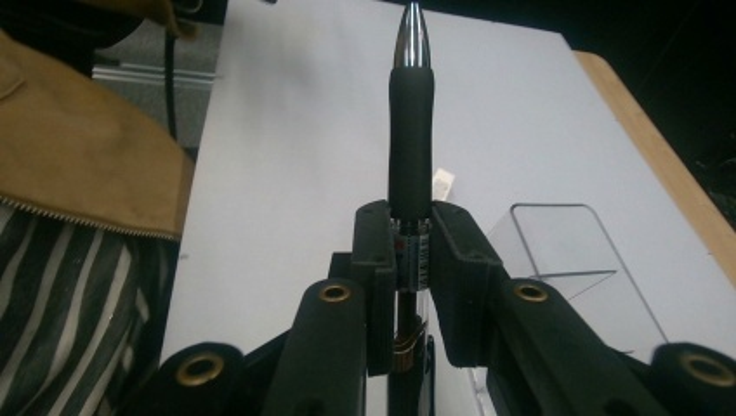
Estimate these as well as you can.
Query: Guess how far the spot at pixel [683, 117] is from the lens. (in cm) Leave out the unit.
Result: 134.0
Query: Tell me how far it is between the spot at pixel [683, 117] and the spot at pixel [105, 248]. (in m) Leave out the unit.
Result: 1.734
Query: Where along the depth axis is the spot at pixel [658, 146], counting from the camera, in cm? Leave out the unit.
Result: 52.4
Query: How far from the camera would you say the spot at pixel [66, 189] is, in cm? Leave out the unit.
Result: 24.8
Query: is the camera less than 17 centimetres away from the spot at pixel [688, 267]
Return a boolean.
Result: false
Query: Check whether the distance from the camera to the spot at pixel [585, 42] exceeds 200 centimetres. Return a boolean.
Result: false
